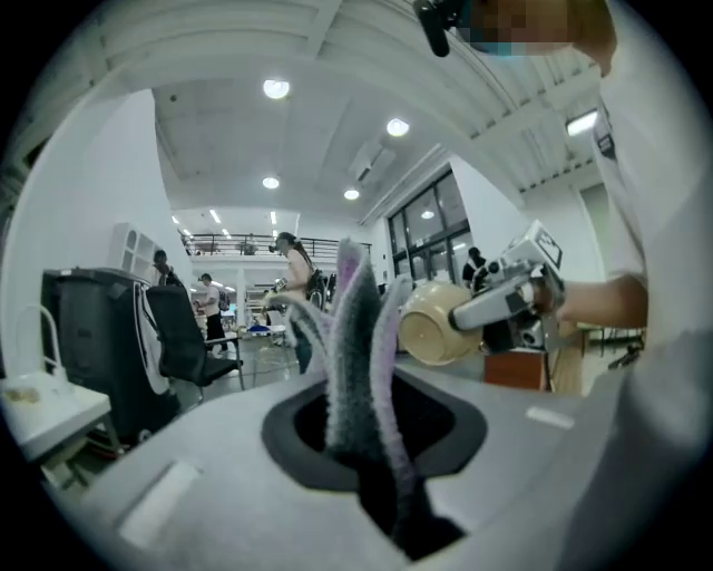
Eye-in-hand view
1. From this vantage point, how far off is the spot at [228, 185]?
4.82 m
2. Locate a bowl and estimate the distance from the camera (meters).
[435, 322], 0.18 m
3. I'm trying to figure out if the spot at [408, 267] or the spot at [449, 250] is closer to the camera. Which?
the spot at [449, 250]
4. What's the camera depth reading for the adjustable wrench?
I don't see an adjustable wrench.
